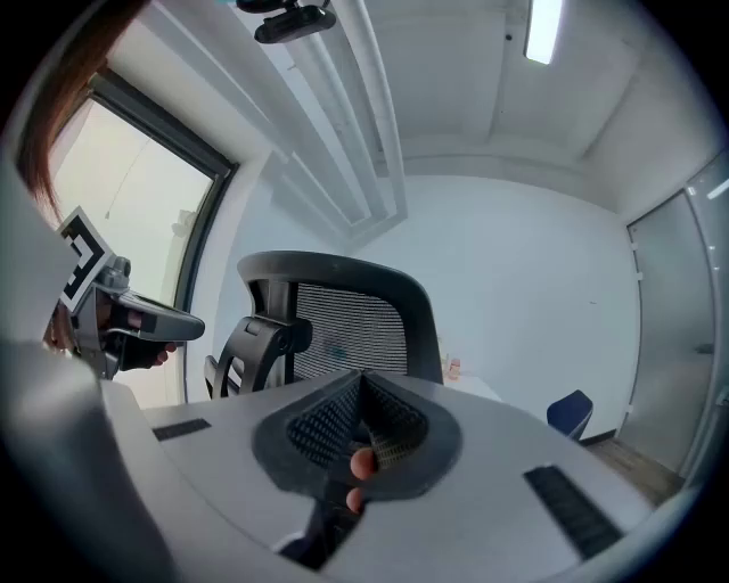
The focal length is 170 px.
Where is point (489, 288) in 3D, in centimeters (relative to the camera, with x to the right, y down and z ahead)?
(92.4, -1.3, 112.1)

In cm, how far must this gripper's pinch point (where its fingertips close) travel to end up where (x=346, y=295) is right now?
7.3

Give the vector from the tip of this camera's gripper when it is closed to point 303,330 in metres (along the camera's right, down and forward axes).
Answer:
(-0.053, -0.014, 0.053)

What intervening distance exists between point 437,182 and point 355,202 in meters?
0.831

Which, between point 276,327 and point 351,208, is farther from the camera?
point 351,208

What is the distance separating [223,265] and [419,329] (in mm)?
669

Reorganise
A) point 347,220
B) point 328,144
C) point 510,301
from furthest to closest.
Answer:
1. point 347,220
2. point 510,301
3. point 328,144

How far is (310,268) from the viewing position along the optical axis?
5.43 inches

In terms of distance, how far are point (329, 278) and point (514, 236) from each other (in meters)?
1.652

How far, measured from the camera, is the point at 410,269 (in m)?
1.320

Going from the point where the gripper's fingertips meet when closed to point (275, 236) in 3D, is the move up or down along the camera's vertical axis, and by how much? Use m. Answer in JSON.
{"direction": "up", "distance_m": 0.332}

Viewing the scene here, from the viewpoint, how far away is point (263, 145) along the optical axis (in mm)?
553

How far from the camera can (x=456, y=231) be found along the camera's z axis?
1.269m

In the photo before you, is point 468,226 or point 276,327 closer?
point 276,327

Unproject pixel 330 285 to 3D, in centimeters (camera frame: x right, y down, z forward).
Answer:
(-2.8, -0.4, 13.8)

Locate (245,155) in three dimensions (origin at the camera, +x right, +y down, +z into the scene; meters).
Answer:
(-0.565, -0.637, 0.585)

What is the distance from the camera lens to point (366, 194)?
115.1cm

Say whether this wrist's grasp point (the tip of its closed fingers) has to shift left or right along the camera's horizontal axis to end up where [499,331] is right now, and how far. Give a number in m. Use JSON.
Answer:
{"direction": "right", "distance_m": 0.979}

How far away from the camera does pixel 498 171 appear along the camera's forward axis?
123.4cm

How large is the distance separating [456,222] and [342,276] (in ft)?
4.903

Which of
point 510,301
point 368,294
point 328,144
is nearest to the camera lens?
point 368,294

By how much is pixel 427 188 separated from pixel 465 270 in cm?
85.1

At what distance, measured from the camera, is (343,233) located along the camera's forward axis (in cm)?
144.2

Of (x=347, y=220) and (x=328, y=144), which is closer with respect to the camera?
(x=328, y=144)

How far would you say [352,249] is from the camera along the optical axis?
59.33 inches

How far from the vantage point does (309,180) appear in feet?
3.150

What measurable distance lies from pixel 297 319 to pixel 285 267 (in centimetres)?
5.3
